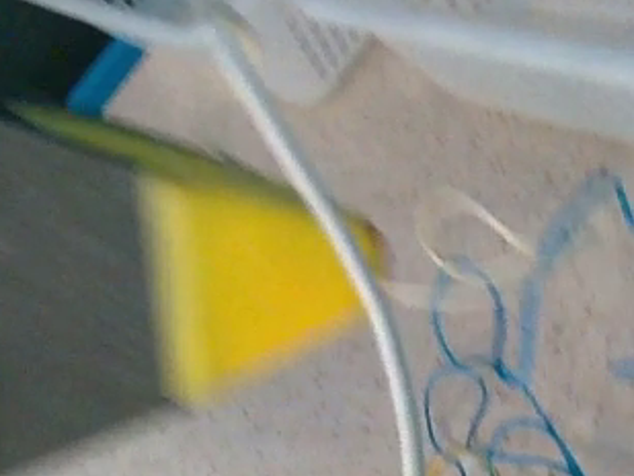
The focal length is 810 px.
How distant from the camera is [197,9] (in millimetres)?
679

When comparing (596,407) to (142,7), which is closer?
(596,407)

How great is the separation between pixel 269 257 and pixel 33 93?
0.656 metres

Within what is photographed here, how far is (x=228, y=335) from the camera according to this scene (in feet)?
0.397

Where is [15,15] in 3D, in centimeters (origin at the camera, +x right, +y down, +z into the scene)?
(-23.8, -17.5, 70.1)

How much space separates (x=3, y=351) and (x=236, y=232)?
4.1 cm

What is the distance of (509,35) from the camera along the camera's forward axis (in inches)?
11.86

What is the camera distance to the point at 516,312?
14.18 inches

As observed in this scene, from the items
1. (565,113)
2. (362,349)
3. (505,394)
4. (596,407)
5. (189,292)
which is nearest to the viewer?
(189,292)

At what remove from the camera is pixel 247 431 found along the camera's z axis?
41.2cm

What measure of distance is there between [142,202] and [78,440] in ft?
0.128

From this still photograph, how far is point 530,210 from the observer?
38.8 centimetres

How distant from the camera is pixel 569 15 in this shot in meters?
0.437

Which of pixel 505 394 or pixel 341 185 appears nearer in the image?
pixel 505 394

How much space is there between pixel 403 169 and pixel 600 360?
6.75 inches

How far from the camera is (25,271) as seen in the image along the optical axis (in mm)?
125

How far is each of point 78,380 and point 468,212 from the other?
0.308 m

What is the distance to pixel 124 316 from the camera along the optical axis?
12.1 centimetres

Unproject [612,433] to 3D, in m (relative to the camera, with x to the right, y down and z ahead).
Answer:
(0.118, 0.078, 0.303)

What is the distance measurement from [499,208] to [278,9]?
0.160 m

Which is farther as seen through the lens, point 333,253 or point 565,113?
point 565,113

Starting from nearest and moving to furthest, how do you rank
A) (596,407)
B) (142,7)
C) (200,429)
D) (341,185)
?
(596,407), (200,429), (341,185), (142,7)

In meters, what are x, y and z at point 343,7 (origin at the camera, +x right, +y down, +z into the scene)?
(0.013, -0.101, 0.371)
